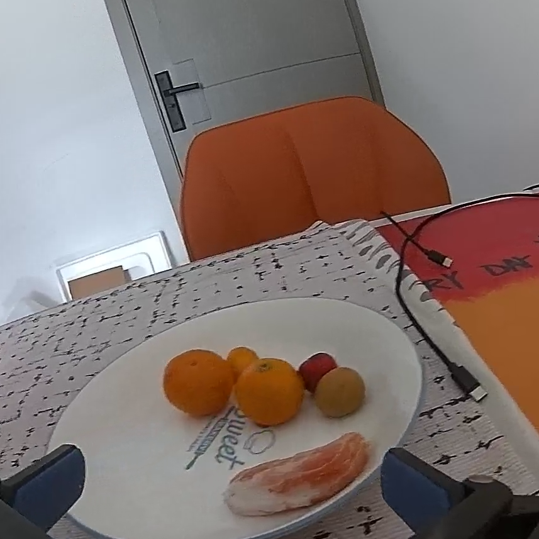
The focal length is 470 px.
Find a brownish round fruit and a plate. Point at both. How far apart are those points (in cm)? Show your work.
Brownish round fruit: pixel (341, 392), depth ~ 23.9 cm
Plate: pixel (159, 466), depth ~ 25.5 cm
Offset across the image ~ 10.7 cm
Depth offset = 25.5 - 23.9 = 1.6 cm
Distance = sqrt(offset across the image**2 + depth offset**2) = sqrt(10.7**2 + 1.6**2) = 10.8 cm
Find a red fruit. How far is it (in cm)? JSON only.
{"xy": [316, 366], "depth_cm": 26.0}
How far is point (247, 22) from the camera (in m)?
1.417
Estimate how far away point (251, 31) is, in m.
1.433
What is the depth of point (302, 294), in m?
0.408
